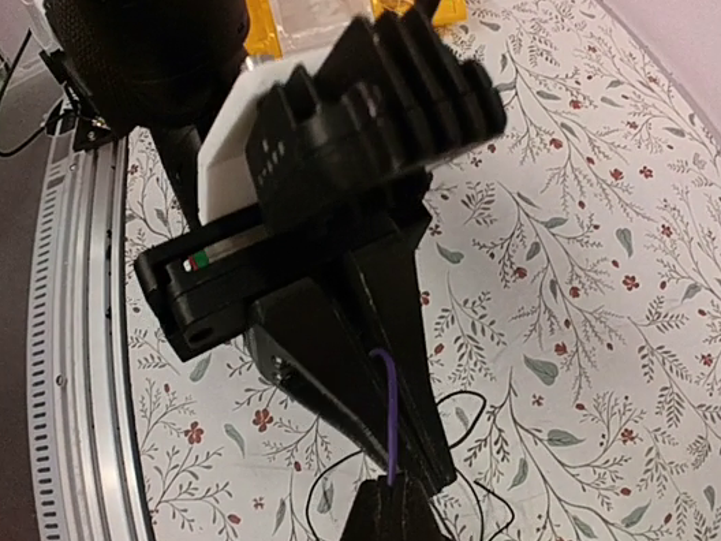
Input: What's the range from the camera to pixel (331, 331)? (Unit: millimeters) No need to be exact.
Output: It's about 128 mm away.
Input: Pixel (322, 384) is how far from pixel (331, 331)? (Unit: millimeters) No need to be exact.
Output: roughly 15 mm
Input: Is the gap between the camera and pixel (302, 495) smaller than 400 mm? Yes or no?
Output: yes
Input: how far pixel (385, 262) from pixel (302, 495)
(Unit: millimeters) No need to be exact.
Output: About 273 mm, straight-line.
